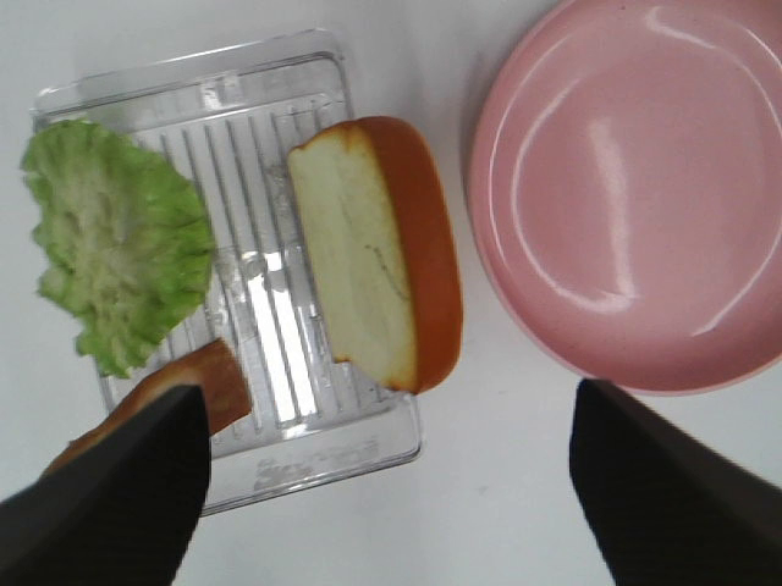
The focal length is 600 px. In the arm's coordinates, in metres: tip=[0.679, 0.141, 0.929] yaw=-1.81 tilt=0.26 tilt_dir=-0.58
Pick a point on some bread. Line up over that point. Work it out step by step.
Bread: pixel (374, 269)
Going straight down, the gripper lands at: (355, 312)
Offset right in the picture ≈ 0.004 m
Offset up in the picture ≈ 0.021 m
Picture right, in the arm's axes = (cos(yaw), sin(yaw)) = (cos(-1.81), sin(-1.81)) = (-0.237, -0.972)
Picture up, in the arm's axes = (-sin(yaw), cos(yaw)) = (0.972, -0.237)
Move = offset right * picture right + offset up * picture up = 0.004 * (-0.237, -0.972) + 0.021 * (0.972, -0.237) = (0.019, -0.009) m
Target = tip + move = (0.679, 0.141) + (0.019, -0.009) = (0.698, 0.132) m
Length of the move = sqrt(0.019^2 + (-0.009)^2) = 0.021 m
Already lined up (within 0.02 m)? 0.021 >= 0.02, so no
